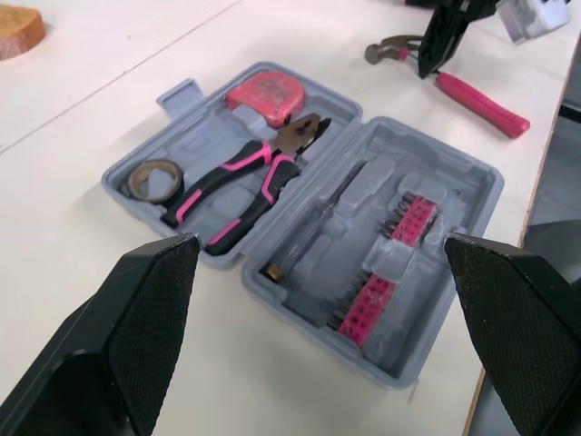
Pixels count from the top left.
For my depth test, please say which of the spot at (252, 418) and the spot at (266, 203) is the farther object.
spot at (266, 203)
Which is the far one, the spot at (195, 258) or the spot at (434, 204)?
spot at (434, 204)
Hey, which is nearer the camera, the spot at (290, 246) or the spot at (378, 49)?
spot at (290, 246)
